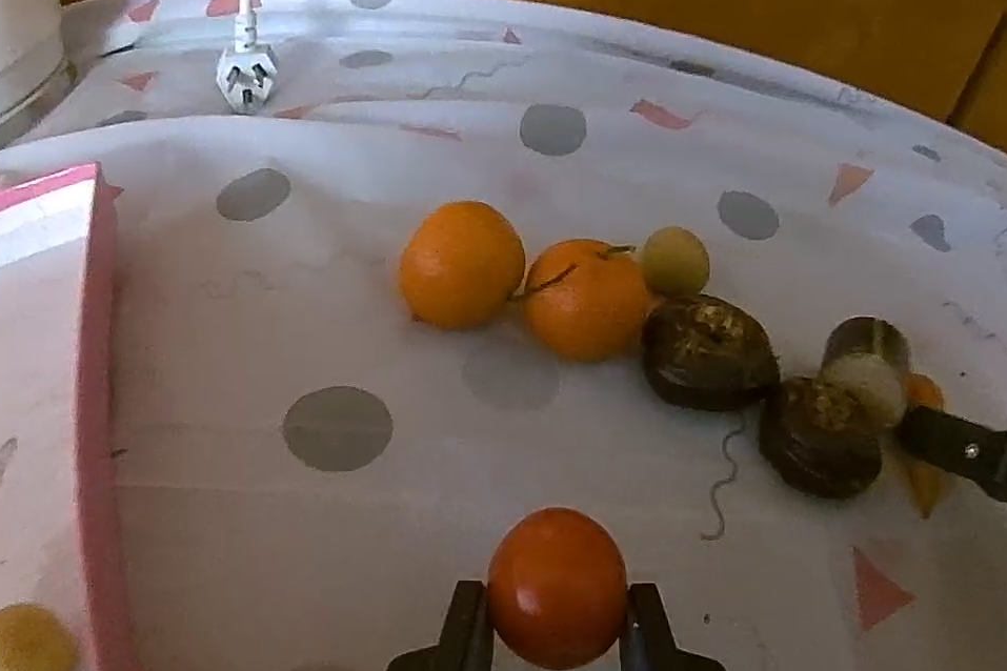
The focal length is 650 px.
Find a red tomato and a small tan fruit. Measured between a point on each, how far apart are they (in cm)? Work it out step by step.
Red tomato: at (558, 587), depth ≈ 10.7 cm
Small tan fruit: at (673, 257), depth ≈ 22.5 cm
Offset across the image ≈ 9.9 cm
Depth offset = 22.5 − 10.7 = 11.8 cm
Total distance = √(offset across the image² + depth offset²) = √(9.9² + 11.8²) = 15.4 cm
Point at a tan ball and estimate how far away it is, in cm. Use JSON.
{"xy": [19, 661], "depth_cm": 9.3}
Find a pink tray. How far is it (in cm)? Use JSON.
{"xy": [96, 433], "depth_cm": 13.1}
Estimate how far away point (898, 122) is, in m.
0.40
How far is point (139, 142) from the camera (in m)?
0.22
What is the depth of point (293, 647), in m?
0.13
